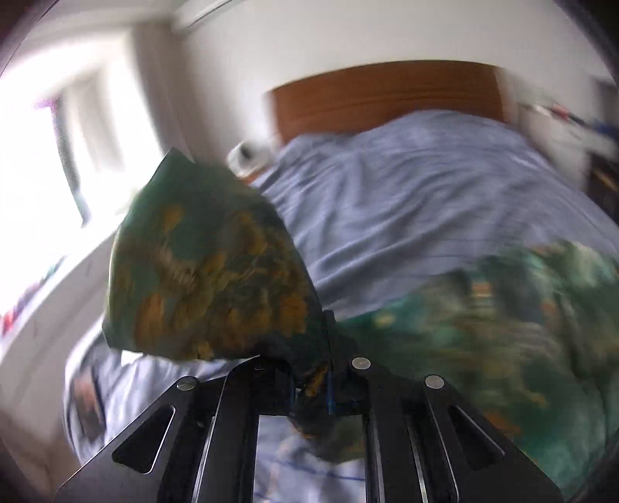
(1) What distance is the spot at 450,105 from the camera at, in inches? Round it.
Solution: Roughly 46 inches
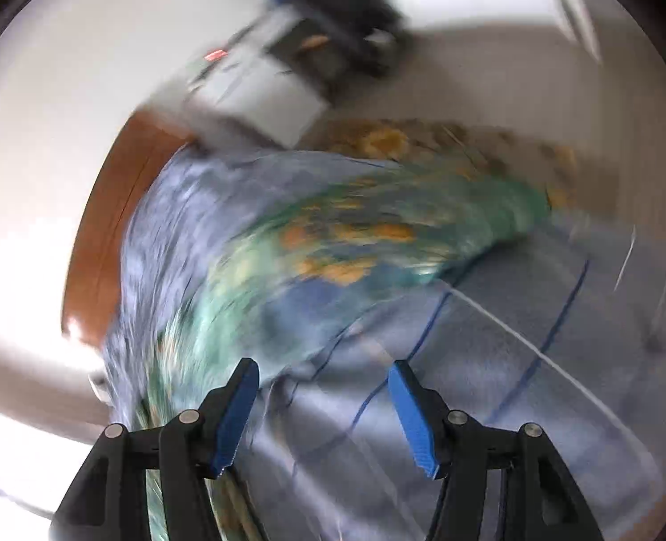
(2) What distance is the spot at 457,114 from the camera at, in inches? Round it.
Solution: Roughly 34 inches
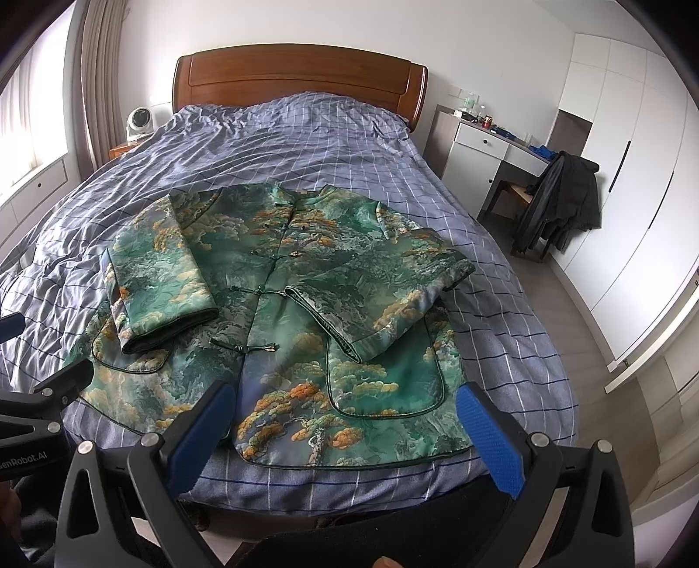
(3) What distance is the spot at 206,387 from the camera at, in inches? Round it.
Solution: Roughly 10 inches
